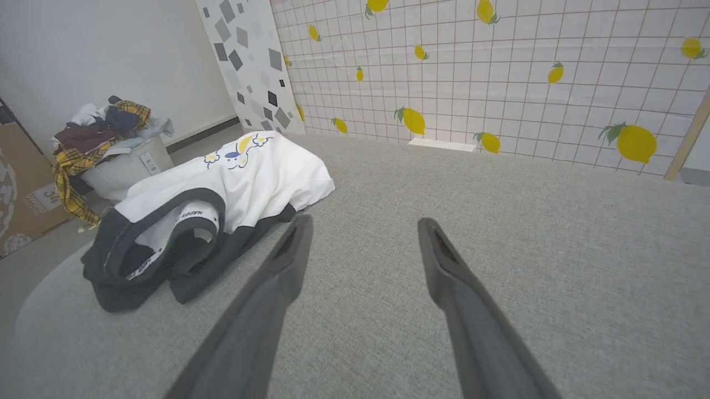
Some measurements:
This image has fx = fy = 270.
In terms of distance to the camera, between point (656,334) and the garment at (233,182) the larger belongs to the garment at (233,182).
From where the picture was taken, point (378,354) is about 6.5 inches away.
Point (405,209) has a depth from the camera of 10.9 inches.
Comparing point (242,175) and point (218,273), the more distant object is point (242,175).
Comparing point (263,208) with point (365,116), the nearer to the camera is point (263,208).
In the real scene, the garment at (233,182) and point (263,208) are separated by 1.6 inches, point to point.
Point (405,209) and point (242,175) sit about 6.8 inches from each other.
